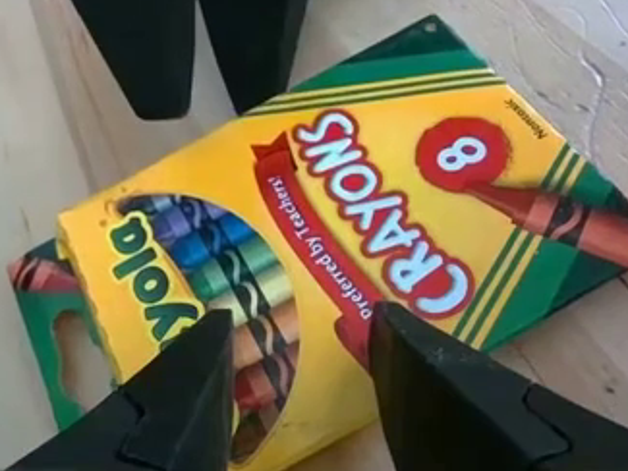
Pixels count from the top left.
lateral/vertical alignment correction for the flat yellow-and-green cardboard crayon box at (375,222)
Answer in millimeters.
12 to the right, 16 up
Approach-axis distance from fingertips to the flat yellow-and-green cardboard crayon box at (375,222), please. Answer in millimeters. Just the number.
18
